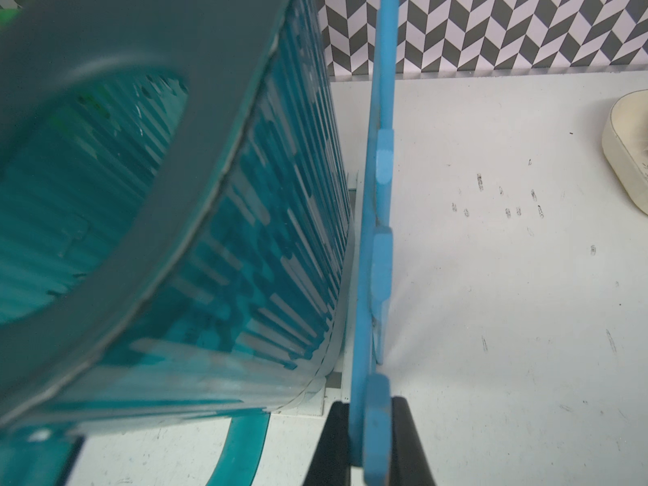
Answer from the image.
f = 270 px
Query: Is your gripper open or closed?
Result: It looks closed, with its dark jaws together around a thin blue object.
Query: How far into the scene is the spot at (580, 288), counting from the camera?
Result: 0.226 metres
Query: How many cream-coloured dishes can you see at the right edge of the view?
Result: There is one cream-coloured dish, partly in view.
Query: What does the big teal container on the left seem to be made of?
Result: It seems to be made of shiny, see-through plastic.
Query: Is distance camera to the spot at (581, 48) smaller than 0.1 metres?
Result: nope
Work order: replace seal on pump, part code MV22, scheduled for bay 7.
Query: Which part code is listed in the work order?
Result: MV22
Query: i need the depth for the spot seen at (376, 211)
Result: 0.090 metres
